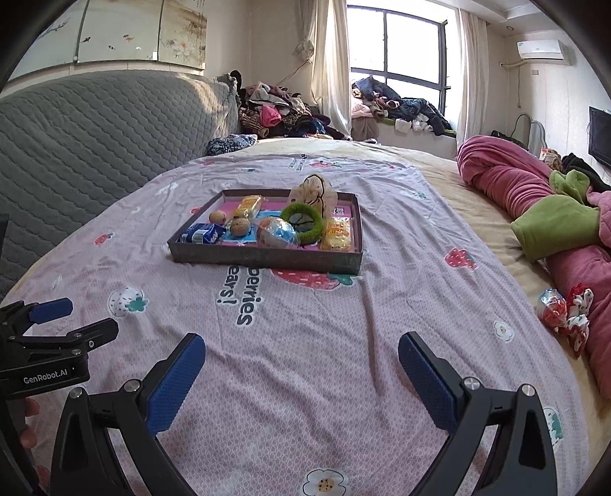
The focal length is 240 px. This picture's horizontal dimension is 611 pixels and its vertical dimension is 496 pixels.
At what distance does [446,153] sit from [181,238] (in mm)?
3067

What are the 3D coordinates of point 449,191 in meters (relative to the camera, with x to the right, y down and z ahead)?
(0.484, -0.250, 0.640)

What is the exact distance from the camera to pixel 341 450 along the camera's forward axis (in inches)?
5.16

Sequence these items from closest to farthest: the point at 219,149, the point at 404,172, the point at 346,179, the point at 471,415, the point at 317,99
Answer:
the point at 471,415
the point at 346,179
the point at 404,172
the point at 219,149
the point at 317,99

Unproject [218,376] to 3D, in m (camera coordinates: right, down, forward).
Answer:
(-0.074, 0.095, 0.179)

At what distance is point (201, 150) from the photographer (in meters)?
1.108

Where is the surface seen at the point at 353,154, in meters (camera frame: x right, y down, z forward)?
(0.244, -0.551, 1.041)

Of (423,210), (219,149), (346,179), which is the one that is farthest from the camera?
(219,149)

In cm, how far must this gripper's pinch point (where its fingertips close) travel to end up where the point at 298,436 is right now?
8.9

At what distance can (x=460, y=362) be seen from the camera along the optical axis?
17.9cm

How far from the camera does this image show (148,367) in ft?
0.585

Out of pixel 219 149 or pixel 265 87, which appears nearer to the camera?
pixel 219 149

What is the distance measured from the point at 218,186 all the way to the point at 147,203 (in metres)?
0.215

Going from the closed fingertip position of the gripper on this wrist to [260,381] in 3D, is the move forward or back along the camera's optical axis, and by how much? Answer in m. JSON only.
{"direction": "forward", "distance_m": 0.049}

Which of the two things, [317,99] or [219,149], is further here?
[317,99]

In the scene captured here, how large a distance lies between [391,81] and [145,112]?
3213mm

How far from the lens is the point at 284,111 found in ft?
5.398

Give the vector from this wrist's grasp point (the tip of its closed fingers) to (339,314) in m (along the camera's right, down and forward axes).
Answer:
(0.037, 0.014, 0.116)

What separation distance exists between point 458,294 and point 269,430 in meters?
0.272

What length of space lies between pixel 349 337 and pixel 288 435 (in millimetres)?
111

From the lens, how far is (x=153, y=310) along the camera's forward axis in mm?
246

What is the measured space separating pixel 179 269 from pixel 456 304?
39.1 centimetres

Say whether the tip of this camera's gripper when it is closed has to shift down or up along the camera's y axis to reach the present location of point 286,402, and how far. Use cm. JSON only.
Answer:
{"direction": "down", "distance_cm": 7.0}

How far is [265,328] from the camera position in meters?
0.231

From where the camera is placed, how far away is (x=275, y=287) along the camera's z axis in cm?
29.1

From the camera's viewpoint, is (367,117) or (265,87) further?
(367,117)

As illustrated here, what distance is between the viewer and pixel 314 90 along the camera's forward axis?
6.637ft
